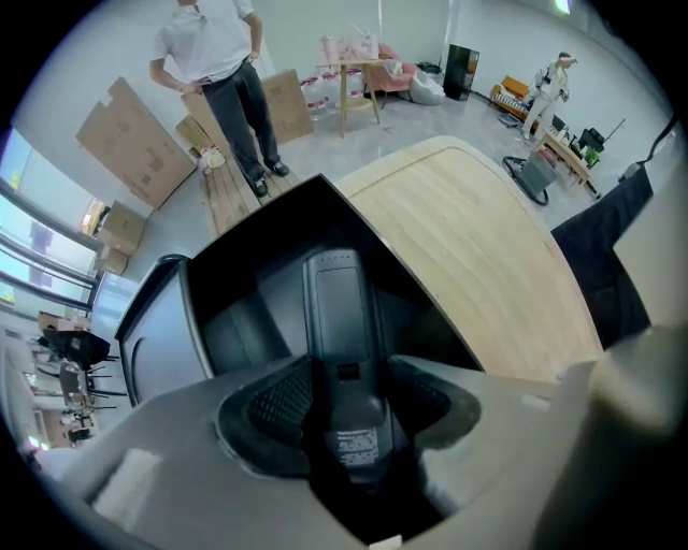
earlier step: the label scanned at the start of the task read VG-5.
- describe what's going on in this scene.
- a gripper is holding a black device over a dark open bin, next to a pale wooden surface. behind it is a bright room with white walls, flattened cardboard, and assorted furniture. two people are standing in the background.
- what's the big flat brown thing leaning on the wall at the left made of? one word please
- cardboard
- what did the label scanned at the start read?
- the label read VG-5.
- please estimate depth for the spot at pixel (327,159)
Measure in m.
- From the lens, the spot at pixel (327,159) is about 1.226 metres away.
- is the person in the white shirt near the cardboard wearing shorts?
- no, long dark pants
